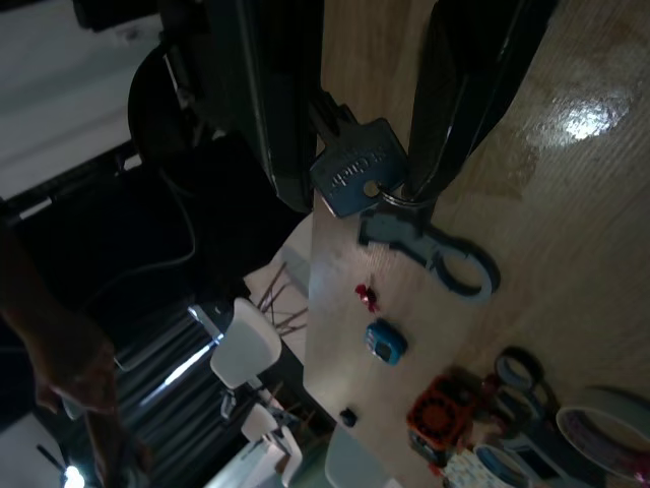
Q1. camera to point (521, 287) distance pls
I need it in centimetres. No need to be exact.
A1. Around 34 cm.

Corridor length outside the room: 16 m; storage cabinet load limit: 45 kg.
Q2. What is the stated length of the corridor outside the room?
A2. The stated length of the corridor outside the room is 16 m.

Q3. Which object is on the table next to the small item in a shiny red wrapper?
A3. A small blue device with a screen is on the table next to the item in the red wrapper.

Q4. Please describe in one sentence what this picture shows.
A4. The picture shows a gripper holding a key with a grey tag above a wooden table scattered with small objects, with white chairs and a person's hand visible in the dim room beyond.

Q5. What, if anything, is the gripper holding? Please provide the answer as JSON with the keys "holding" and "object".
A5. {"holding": true, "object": "key"}

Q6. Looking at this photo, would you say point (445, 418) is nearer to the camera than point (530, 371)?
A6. No.

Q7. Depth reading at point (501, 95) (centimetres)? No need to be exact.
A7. Around 7 cm.

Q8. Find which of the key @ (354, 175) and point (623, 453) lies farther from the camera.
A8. Point (623, 453).

